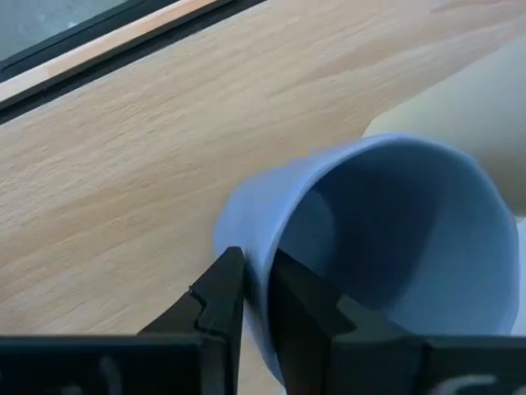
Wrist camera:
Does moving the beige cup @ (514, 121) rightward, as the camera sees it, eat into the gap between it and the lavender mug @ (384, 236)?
no
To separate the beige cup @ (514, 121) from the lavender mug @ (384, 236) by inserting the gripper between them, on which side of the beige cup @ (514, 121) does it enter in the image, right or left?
left
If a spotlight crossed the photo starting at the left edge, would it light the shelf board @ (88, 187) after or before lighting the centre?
before
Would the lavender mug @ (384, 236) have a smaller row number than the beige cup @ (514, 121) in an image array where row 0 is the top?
no
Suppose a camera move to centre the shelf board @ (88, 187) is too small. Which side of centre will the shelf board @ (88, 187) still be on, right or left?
left
